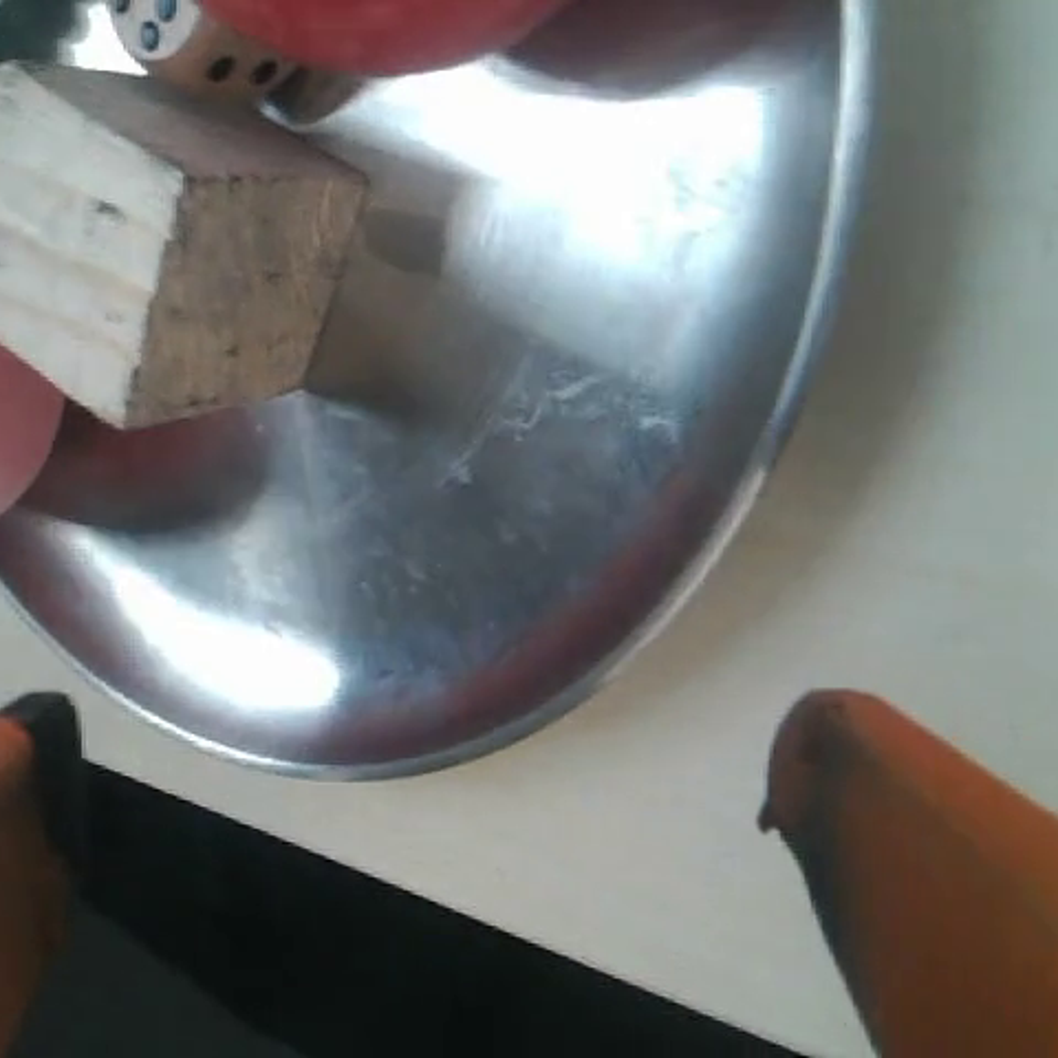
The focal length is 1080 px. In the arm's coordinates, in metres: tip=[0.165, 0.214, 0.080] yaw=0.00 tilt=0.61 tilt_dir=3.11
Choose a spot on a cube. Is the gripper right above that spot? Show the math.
Cube: at (148, 245)
Spot straight below the gripper: (707, 560)
Error right in the image ≈ -0.093 m
Error up in the image ≈ 0.045 m
Image right, in the arm's axes = (cos(yaw), sin(yaw)) = (cos(0.00), sin(0.00)) = (1.000, 0.000)
Image up, in the arm's axes = (-sin(yaw), cos(yaw)) = (0.000, 1.000)
Move = error right · image right + error up · image up = -0.093 · (1.000, 0.000) + 0.045 · (0.000, 1.000) = (-0.093, 0.045) m
New position = tip + move = (0.165, 0.214) + (-0.093, 0.045) = (0.072, 0.259) m
Distance to move = √((-0.093)² + 0.045²) = 0.103 m
Lined up (within 0.02 m)? 0.103 ≥ 0.02, so no
